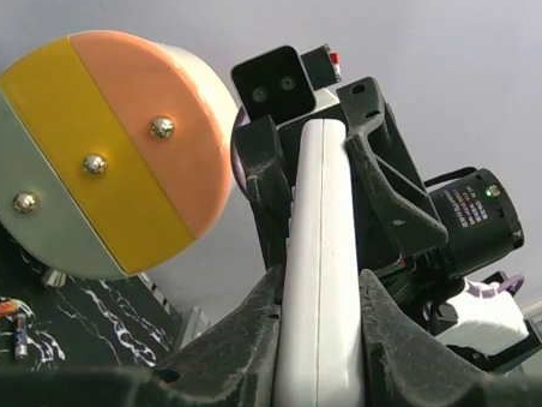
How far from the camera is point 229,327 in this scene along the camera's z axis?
0.331 ft

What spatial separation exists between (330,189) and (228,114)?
42.2cm

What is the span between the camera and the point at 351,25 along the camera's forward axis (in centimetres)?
69.0

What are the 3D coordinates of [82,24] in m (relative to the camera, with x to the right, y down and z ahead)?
(-0.246, -0.235, 0.716)

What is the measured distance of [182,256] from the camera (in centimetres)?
83.1

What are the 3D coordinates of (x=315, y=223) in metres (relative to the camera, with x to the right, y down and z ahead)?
(0.011, 0.005, 0.127)

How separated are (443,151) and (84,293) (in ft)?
1.71

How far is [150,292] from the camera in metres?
0.77

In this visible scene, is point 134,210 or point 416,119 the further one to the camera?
point 416,119

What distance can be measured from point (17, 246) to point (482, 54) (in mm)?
621

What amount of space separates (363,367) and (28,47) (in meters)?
0.76

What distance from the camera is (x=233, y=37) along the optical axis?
709 mm

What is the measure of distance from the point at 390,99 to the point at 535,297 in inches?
17.55

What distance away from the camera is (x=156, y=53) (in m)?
0.49

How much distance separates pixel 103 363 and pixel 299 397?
0.57 meters

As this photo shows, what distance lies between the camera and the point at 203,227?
0.53m

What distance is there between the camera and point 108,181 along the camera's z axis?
1.689 feet

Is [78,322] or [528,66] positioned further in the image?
[528,66]

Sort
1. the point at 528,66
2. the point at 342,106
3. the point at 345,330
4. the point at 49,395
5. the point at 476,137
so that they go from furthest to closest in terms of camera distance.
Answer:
1. the point at 476,137
2. the point at 528,66
3. the point at 342,106
4. the point at 345,330
5. the point at 49,395

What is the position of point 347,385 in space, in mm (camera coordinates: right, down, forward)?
(13, 31, 87)

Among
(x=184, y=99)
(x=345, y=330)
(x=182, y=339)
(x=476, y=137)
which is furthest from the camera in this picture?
(x=182, y=339)

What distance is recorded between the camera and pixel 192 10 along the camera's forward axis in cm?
70.0

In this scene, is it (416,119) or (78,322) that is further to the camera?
(416,119)
